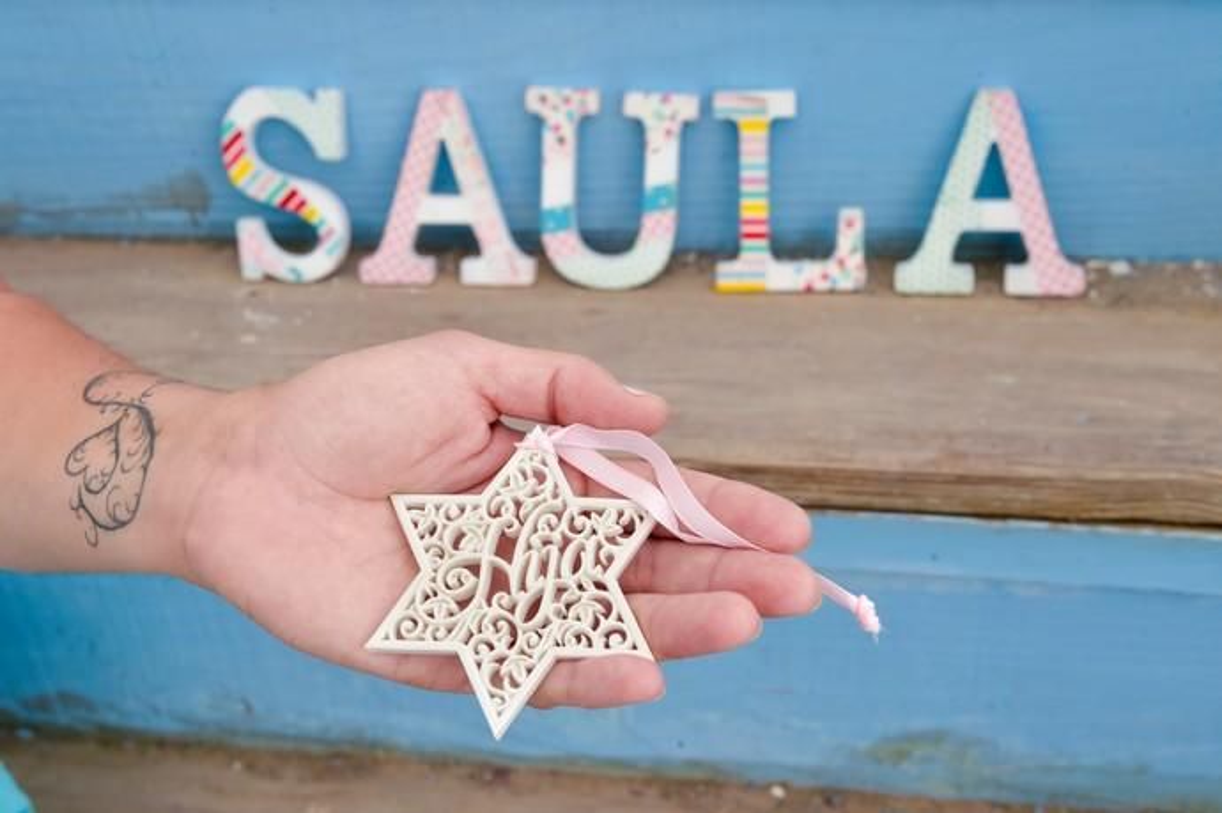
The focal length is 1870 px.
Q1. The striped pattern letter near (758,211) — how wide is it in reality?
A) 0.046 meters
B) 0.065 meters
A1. B)

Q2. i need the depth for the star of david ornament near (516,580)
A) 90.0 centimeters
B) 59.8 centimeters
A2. B)

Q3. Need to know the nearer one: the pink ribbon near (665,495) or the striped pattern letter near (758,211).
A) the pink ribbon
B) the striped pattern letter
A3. A)

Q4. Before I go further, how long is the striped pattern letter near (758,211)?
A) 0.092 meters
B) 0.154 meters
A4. A)

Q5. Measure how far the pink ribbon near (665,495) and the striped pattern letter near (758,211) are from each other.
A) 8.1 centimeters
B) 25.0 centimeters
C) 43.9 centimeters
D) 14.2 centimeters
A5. B)

